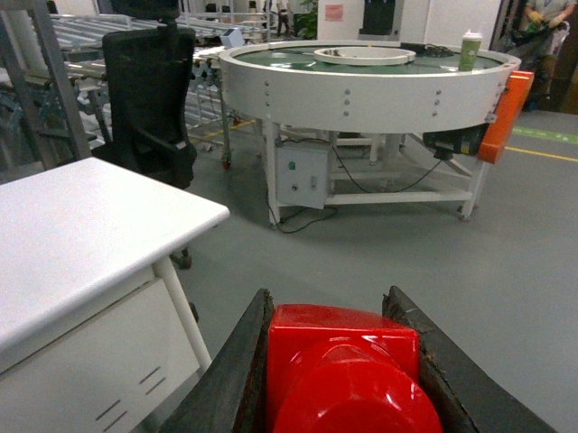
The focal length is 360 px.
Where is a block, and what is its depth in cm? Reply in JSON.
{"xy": [348, 373], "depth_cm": 6.2}
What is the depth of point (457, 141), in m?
1.85
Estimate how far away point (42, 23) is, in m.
1.03
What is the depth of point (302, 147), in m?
1.78
